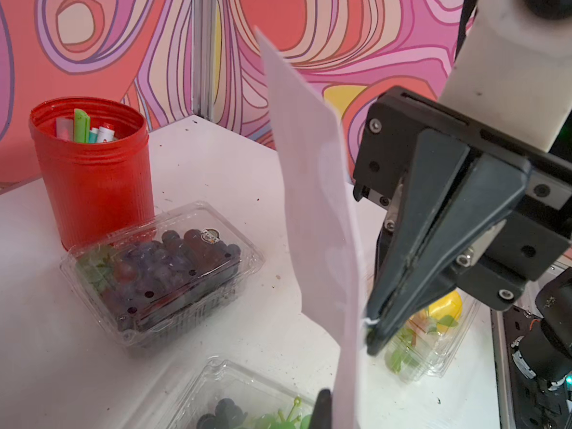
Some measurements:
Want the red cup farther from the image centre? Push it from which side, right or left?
right

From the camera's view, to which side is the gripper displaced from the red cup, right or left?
right

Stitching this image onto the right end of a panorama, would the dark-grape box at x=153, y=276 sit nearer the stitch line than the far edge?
yes

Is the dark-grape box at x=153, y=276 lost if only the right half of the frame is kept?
yes

